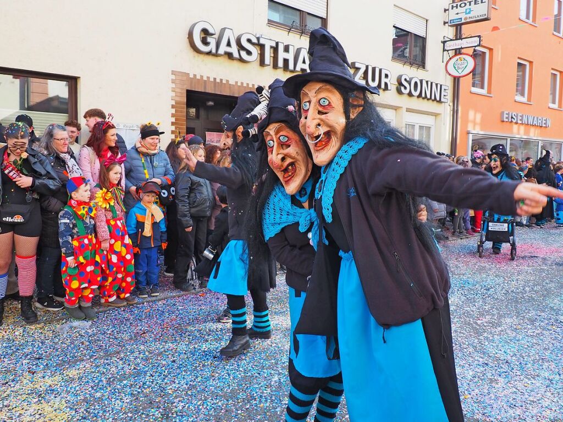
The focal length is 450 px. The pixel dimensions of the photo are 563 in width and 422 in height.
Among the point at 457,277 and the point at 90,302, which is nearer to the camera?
the point at 90,302

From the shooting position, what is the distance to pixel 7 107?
19.9ft

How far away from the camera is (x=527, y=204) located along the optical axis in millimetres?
1267

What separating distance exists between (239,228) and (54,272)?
2489 millimetres

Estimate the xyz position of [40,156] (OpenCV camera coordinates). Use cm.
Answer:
(-239, -54, 451)

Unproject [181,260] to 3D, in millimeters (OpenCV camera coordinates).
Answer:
(-1242, 613, 5617)

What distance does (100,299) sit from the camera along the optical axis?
16.6 ft

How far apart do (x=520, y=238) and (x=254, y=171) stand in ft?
29.6

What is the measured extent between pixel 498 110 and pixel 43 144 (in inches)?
555

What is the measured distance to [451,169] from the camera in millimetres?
1442

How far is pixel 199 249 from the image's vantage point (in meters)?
5.92

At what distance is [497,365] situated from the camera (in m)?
3.62

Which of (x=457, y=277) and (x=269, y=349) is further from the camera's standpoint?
(x=457, y=277)

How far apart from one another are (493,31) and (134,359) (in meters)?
14.6

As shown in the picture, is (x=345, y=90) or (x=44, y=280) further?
(x=44, y=280)

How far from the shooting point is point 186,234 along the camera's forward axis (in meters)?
5.58

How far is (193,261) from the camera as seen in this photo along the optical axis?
5.68 meters

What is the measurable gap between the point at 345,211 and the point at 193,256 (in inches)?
166

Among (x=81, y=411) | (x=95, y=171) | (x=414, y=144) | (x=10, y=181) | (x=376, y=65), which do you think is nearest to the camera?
(x=414, y=144)

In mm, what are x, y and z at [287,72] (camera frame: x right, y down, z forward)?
(116, -2777, 9094)

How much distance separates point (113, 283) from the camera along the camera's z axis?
479 centimetres

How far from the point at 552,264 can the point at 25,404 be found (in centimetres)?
762

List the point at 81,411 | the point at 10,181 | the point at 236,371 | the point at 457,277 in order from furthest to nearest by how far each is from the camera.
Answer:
the point at 457,277 > the point at 10,181 > the point at 236,371 > the point at 81,411
